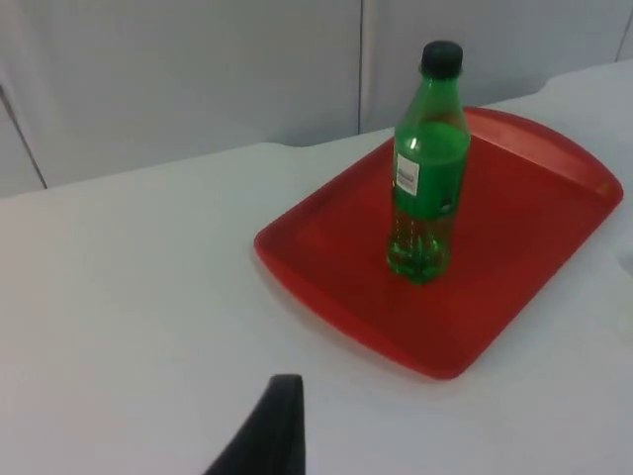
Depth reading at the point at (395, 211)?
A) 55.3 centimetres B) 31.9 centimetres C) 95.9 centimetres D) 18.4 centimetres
A
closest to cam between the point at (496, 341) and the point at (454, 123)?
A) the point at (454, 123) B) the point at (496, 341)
A
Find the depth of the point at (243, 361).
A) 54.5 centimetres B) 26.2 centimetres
A
